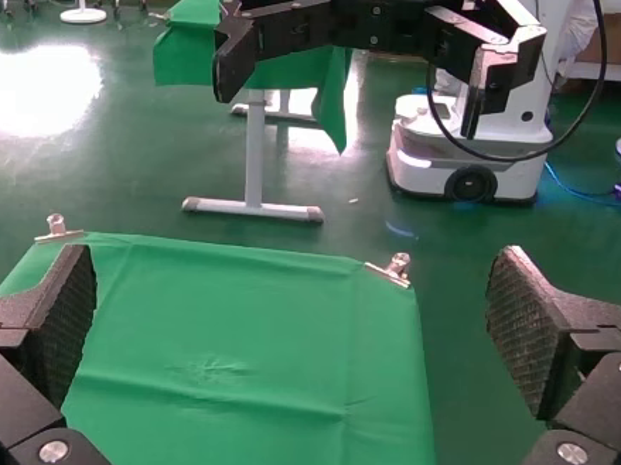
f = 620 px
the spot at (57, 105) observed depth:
310.8 centimetres
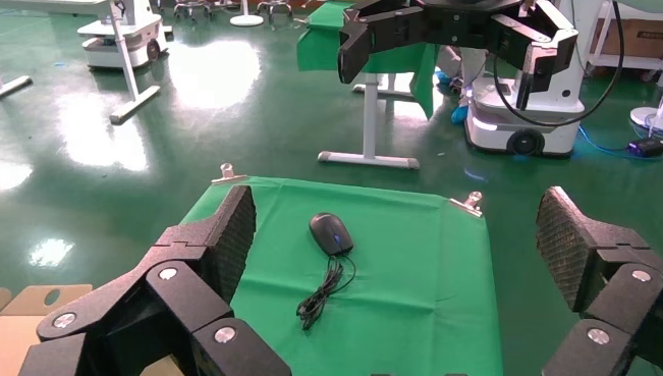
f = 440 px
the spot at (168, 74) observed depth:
344.2 centimetres
